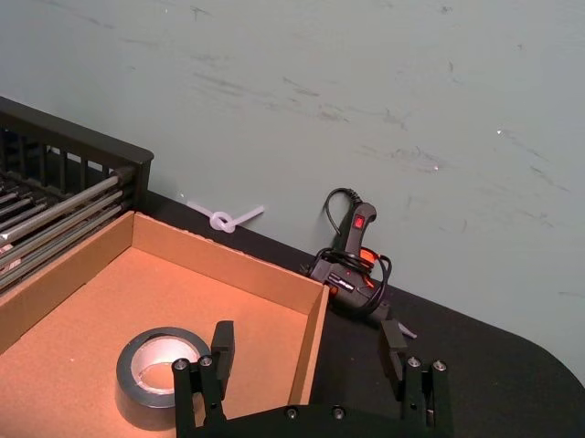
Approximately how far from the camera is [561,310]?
38.7 cm

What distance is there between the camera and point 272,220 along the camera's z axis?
1.408 feet

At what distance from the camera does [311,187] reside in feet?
1.31

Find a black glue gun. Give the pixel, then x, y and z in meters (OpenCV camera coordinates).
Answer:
[352,265], at (0.055, 0.039, 0.345)

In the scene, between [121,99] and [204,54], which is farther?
[121,99]

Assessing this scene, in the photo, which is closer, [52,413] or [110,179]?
[52,413]

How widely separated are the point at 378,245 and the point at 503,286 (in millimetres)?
141

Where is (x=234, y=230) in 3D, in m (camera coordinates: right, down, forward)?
(-0.072, 0.007, 0.433)

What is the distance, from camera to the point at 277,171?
40.0 centimetres

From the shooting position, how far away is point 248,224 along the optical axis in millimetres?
441

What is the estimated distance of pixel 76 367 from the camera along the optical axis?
9.30 inches

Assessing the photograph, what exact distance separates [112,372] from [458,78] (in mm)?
362

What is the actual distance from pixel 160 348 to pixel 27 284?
0.313 ft

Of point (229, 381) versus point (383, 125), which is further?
point (383, 125)

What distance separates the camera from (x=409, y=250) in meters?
0.40

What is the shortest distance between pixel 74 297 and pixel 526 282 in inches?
17.15

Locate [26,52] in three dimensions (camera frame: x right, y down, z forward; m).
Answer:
(-0.318, -0.205, 0.423)

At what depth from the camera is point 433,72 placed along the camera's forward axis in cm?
32.2
